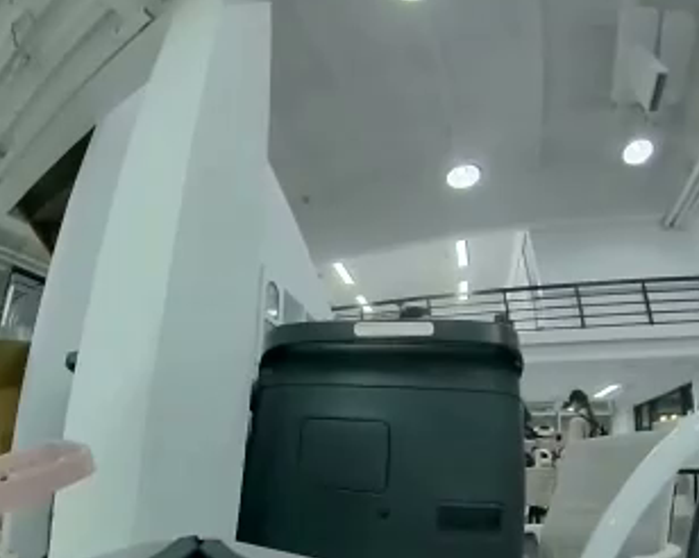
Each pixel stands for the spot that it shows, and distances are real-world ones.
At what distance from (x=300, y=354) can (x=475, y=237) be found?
5891mm

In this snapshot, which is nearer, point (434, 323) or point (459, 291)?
point (434, 323)

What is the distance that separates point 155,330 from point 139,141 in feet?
1.50

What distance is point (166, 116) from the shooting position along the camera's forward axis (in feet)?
2.01

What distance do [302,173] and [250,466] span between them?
15.919ft

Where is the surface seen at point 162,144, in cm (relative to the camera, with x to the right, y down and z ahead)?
(-31.2, -26.4, 57.1)

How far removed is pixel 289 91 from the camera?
3.93 metres

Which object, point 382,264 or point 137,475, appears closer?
point 137,475

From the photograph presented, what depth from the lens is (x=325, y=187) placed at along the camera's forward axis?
525.0 cm

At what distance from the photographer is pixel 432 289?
19.534ft

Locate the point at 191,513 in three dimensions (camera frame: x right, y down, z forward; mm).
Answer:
(-194, 318, 362)

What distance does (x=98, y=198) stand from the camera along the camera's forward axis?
120.1 cm

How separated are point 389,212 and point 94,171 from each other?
15.657 ft

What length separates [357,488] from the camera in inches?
20.11

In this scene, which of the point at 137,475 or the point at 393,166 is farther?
the point at 393,166

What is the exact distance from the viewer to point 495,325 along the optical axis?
1.969ft

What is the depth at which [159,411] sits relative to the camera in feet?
1.15
